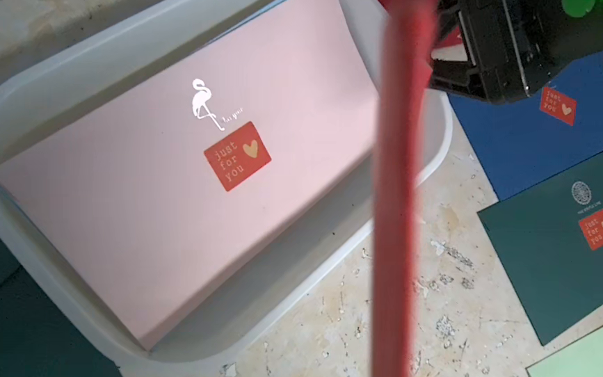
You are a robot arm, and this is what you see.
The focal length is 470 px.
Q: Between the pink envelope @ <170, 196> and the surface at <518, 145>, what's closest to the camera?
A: The pink envelope @ <170, 196>
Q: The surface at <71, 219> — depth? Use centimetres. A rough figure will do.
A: 26 centimetres
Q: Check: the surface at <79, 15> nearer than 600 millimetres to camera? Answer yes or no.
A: Yes
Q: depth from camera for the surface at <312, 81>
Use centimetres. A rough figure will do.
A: 32 centimetres
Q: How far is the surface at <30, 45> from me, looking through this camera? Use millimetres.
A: 338 millimetres
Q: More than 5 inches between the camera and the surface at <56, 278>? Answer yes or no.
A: Yes
